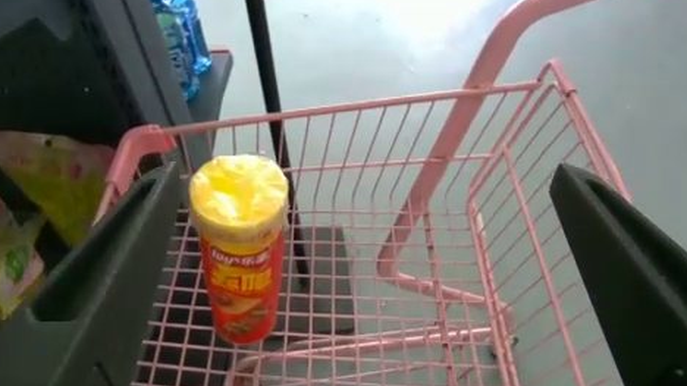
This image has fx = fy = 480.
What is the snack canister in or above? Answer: The pink wire cart basket.
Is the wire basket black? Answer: No, it's pink.
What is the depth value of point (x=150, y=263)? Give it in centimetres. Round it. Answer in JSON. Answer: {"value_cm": 10}
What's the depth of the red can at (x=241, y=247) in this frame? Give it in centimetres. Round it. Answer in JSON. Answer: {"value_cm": 34}
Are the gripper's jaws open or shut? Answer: The gripper's jaws are wide open.
